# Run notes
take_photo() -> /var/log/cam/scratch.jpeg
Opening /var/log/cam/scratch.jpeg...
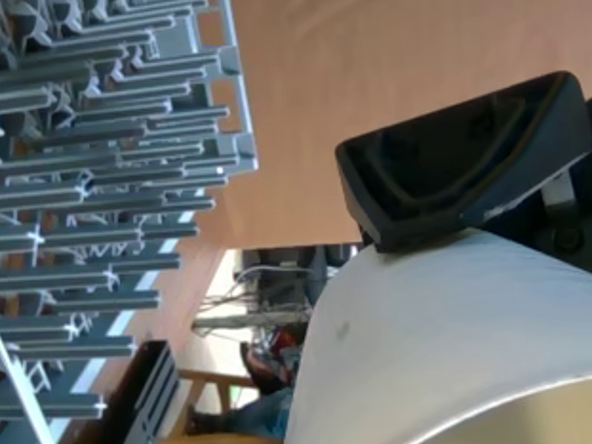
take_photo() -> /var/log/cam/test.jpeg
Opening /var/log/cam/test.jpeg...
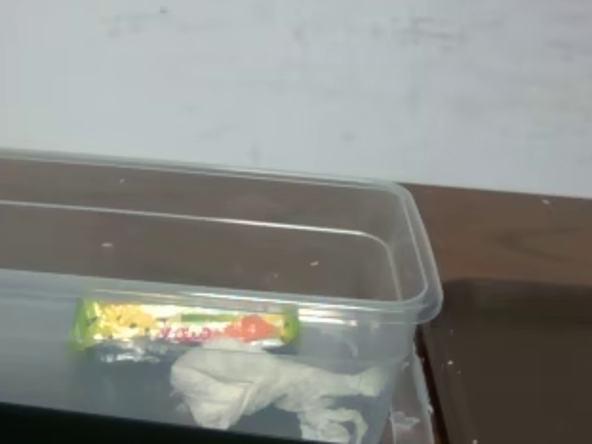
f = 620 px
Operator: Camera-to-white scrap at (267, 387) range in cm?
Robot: 30.1 cm.
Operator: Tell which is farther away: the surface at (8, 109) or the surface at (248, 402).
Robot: The surface at (8, 109).
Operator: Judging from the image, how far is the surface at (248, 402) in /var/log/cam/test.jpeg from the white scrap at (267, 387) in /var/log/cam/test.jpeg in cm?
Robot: 1.3 cm.
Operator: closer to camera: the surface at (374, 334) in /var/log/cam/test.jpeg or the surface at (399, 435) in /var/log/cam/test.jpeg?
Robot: The surface at (374, 334) in /var/log/cam/test.jpeg.
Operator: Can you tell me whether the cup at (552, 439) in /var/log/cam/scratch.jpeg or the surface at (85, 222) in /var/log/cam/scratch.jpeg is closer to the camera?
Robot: The cup at (552, 439) in /var/log/cam/scratch.jpeg.
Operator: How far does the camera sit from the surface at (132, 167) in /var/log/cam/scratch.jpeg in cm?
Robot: 48.0 cm.
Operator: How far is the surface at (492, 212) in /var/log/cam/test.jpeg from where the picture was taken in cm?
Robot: 58.5 cm.
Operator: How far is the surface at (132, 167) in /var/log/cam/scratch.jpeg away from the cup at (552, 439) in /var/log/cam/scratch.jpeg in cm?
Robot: 40.2 cm.
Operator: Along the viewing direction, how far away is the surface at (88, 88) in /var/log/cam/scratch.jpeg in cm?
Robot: 52.2 cm.
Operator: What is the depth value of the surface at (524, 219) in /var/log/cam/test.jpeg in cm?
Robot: 57.4 cm.
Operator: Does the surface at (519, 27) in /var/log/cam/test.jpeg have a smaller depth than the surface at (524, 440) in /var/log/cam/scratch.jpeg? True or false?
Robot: False.
